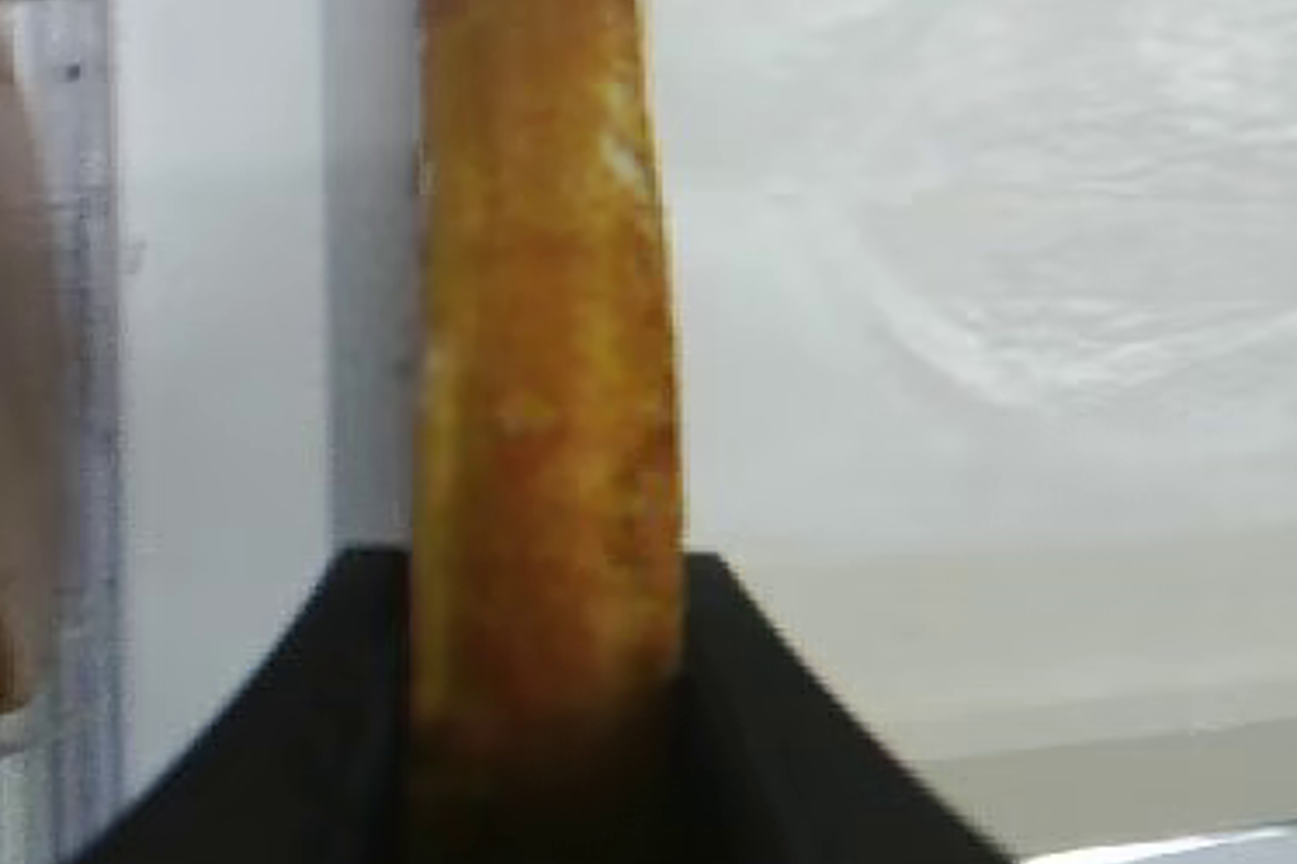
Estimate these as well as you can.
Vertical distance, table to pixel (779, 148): 0.0 in
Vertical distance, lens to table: 11.1 in
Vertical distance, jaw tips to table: 6.5 in
